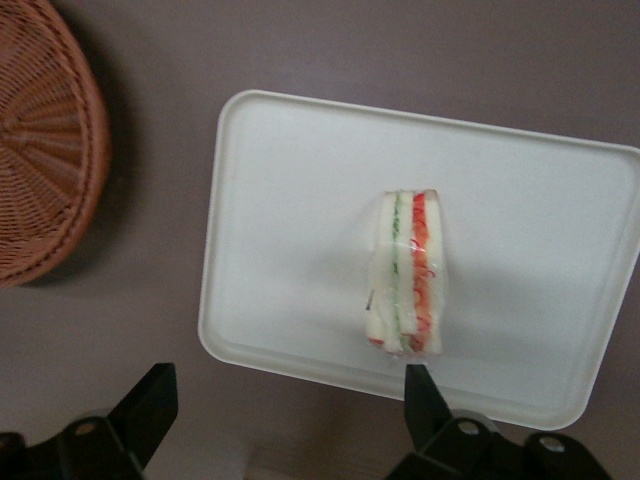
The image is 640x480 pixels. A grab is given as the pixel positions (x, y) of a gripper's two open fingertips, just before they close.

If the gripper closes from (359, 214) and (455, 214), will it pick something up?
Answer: No

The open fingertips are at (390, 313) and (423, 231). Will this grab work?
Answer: No

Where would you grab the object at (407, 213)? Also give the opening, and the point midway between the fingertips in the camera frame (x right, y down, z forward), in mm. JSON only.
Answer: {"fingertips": [[357, 269], [453, 273]], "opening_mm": 82, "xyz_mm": [71, 23, 337]}

